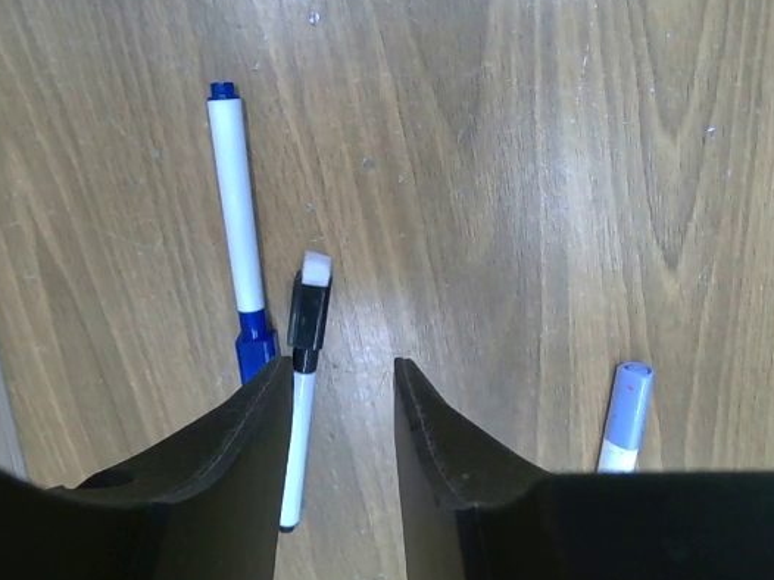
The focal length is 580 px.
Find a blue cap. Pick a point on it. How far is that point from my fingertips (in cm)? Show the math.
Where the fingertips would meet: pixel (342, 369), depth ≈ 14.9 cm
Blue cap: pixel (256, 345), depth ≈ 19.2 cm
Ahead = object depth - fingertip depth = 19.2 - 14.9 = 4.3 cm
Right of the fingertips ≈ -3.0 cm
Down from the fingertips ≈ -0.3 cm
Straight-line distance = √(ahead² + right² + down²) = √(4.3² + (-3.0)² + (-0.3)²) = 5.3 cm
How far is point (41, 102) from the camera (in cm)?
17.6
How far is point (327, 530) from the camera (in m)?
0.233
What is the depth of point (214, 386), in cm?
21.0
